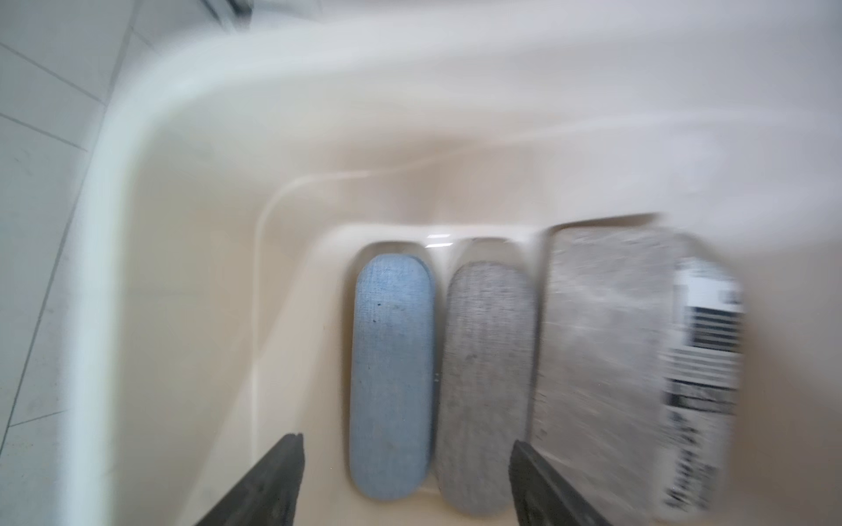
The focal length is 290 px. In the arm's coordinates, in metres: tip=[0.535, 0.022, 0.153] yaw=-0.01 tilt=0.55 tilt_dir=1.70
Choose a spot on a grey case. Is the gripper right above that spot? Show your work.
Grey case: at (485, 383)
Where the gripper would land: (423, 366)
Error right in the picture ≈ 0.041 m
Error up in the picture ≈ -0.009 m
Picture right, in the arm's axes = (cos(yaw), sin(yaw)) = (cos(-0.01), sin(-0.01)) = (1.000, -0.010)
Picture up, in the arm's axes = (-sin(yaw), cos(yaw)) = (0.010, 1.000)
Move = error right × picture right + error up × picture up = 0.041 × (1.000, -0.010) + (-0.009) × (0.010, 1.000) = (0.041, -0.009) m
New position = tip + move = (0.535, 0.022) + (0.041, -0.009) = (0.576, 0.013) m
Length of the move = √(0.041² + (-0.009)²) = 0.042 m
Lined up (within 0.02 m)? 0.042 ≥ 0.02, so no
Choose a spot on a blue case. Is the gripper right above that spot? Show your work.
Blue case: at (391, 378)
Where the gripper would land: (423, 366)
Error right in the picture ≈ -0.021 m
Error up in the picture ≈ -0.006 m
Picture right, in the arm's axes = (cos(yaw), sin(yaw)) = (cos(-0.01), sin(-0.01)) = (1.000, -0.010)
Picture up, in the arm's axes = (-sin(yaw), cos(yaw)) = (0.010, 1.000)
Move = error right × picture right + error up × picture up = -0.021 × (1.000, -0.010) + (-0.006) × (0.010, 1.000) = (-0.021, -0.006) m
New position = tip + move = (0.535, 0.022) + (-0.021, -0.006) = (0.514, 0.016) m
Length of the move = √((-0.021)² + (-0.006)²) = 0.022 m
Lined up (within 0.02 m)? 0.022 ≥ 0.02, so no
